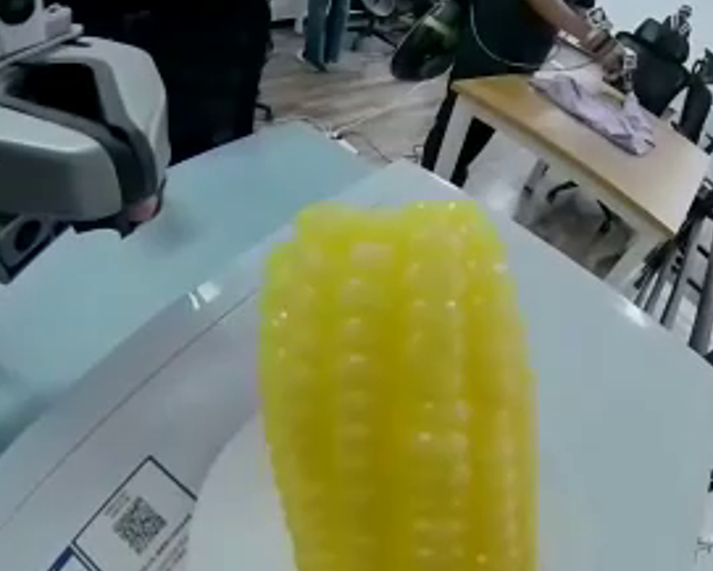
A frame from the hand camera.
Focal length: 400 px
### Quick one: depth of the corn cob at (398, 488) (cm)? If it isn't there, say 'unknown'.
approx. 6.1 cm

